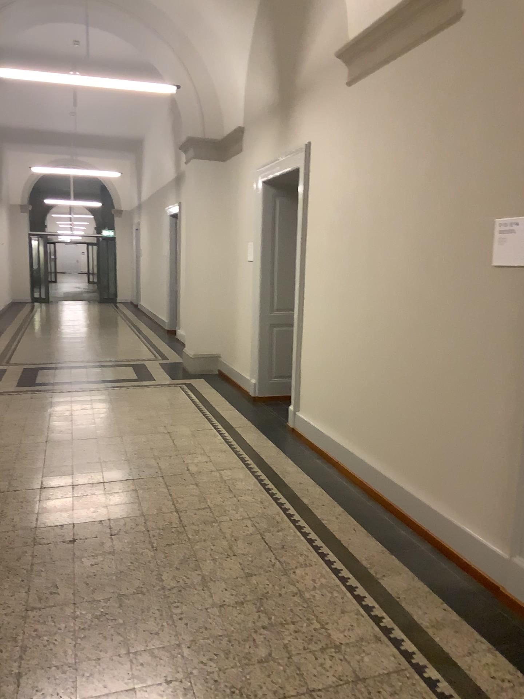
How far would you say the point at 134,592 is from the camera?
2.65 metres

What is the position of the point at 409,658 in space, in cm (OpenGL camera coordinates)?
(58, -124, -226)

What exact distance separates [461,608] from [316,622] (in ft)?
2.21

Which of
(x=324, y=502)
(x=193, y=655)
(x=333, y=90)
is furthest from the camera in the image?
(x=333, y=90)

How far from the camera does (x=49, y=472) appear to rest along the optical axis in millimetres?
4043

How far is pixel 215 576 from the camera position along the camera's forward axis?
2.81 m

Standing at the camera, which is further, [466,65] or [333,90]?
[333,90]

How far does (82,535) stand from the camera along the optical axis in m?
3.16

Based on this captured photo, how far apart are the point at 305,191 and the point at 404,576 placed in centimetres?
324

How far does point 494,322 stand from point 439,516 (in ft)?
3.70

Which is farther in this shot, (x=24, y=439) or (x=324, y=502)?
(x=24, y=439)

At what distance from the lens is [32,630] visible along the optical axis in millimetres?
2365

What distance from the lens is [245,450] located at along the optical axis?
15.4 feet

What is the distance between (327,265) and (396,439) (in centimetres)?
158

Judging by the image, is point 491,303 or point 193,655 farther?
point 491,303

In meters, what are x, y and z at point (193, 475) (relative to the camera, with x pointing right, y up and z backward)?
(-0.48, -0.95, -4.10)

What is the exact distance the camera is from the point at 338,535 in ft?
10.7

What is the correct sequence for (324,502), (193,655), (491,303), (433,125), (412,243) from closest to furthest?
(193,655), (491,303), (433,125), (412,243), (324,502)

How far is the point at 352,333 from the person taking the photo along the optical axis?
4.21 m

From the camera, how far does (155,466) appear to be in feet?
13.8

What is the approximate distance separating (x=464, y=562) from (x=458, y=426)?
0.68m

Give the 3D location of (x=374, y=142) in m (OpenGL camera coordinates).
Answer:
(0.75, 1.33, -3.85)

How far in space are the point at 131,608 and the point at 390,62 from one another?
344cm
